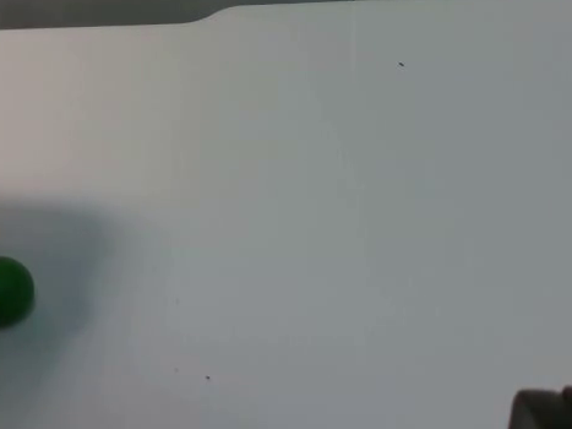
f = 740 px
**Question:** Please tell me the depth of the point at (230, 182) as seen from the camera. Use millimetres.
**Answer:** 587 mm

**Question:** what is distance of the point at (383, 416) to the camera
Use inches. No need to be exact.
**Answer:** 17 in

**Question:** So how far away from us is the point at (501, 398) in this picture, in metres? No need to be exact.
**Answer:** 0.44 m

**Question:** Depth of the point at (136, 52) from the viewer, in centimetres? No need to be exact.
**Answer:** 72 cm

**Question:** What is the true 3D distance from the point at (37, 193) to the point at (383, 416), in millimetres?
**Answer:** 320 mm

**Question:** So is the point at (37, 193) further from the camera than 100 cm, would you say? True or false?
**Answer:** false

